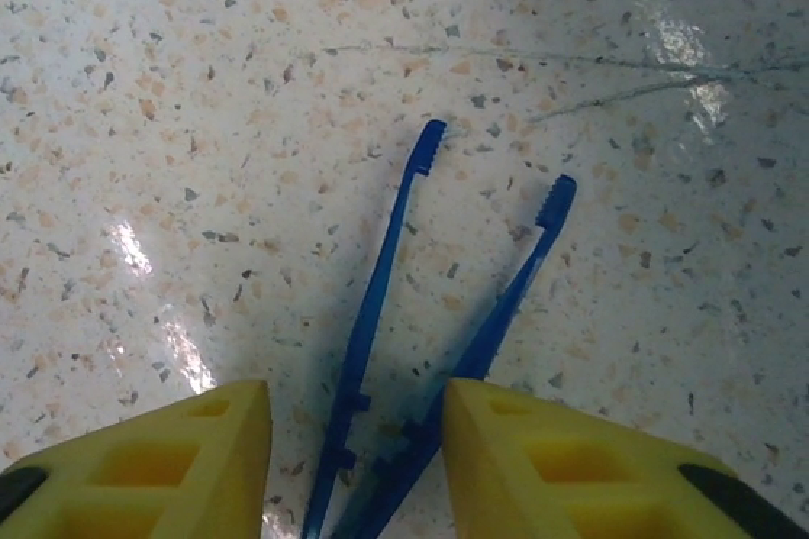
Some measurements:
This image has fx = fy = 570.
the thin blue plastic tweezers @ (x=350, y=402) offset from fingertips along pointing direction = 0.01 m
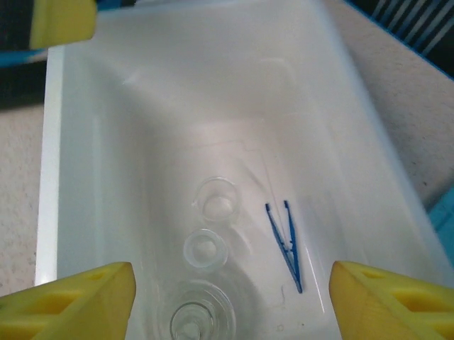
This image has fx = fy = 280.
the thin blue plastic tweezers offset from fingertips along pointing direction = 0.18 m
